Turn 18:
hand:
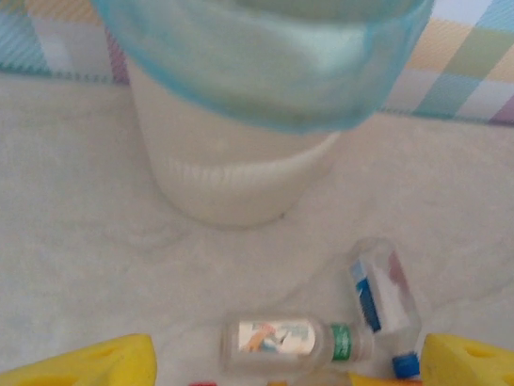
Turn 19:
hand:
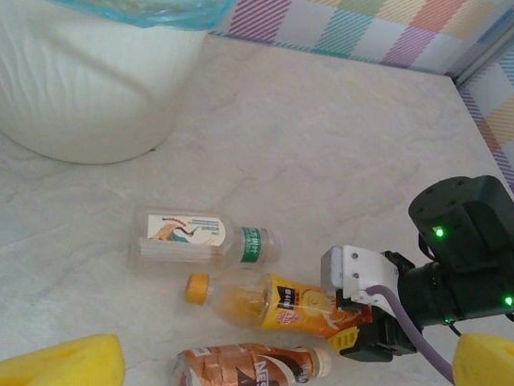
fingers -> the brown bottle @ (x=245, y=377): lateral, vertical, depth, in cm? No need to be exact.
4cm left, 20cm down and 16cm forward
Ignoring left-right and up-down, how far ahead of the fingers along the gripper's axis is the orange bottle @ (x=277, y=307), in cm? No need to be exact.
Approx. 22cm
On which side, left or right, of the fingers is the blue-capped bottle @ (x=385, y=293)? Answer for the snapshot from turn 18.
Right
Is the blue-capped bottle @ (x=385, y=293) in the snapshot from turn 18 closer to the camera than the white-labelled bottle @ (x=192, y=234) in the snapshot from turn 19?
No
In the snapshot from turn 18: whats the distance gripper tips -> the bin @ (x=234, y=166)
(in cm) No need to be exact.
Approx. 26cm
